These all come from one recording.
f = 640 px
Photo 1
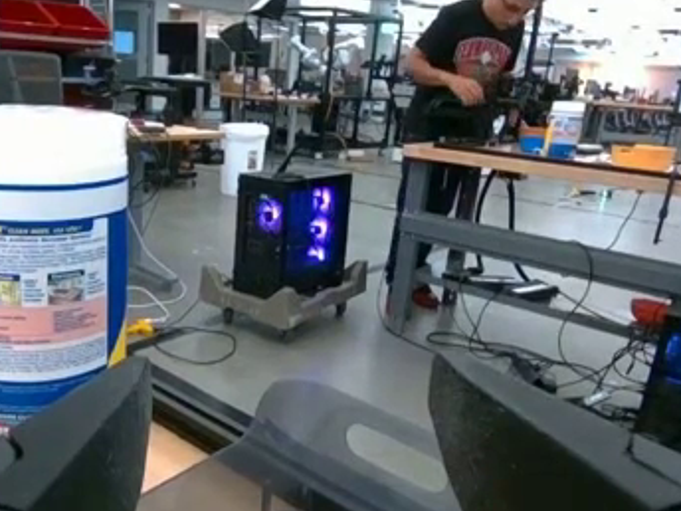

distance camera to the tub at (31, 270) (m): 0.32
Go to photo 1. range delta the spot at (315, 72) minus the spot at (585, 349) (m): 2.15
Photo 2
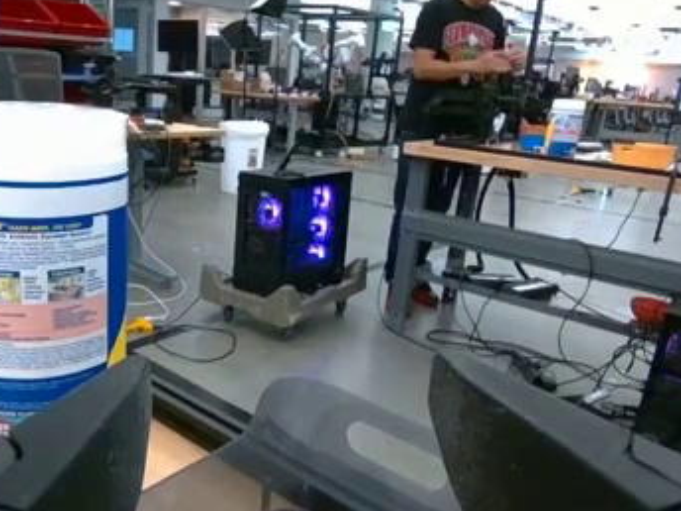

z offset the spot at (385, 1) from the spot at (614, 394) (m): 2.75
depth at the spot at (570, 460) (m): 0.07
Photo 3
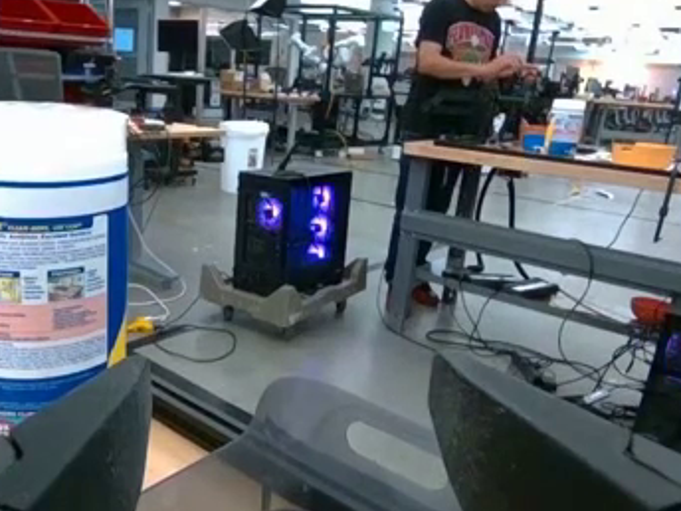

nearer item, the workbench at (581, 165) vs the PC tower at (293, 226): workbench
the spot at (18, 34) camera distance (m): 3.34
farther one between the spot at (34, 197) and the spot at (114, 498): spot at (34, 197)
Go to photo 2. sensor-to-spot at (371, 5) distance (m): 5.16
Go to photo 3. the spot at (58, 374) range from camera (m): 0.35
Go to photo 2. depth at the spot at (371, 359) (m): 2.52
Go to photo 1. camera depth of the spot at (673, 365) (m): 1.86
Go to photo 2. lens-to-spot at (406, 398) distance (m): 2.28
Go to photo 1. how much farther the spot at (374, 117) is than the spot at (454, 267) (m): 2.19
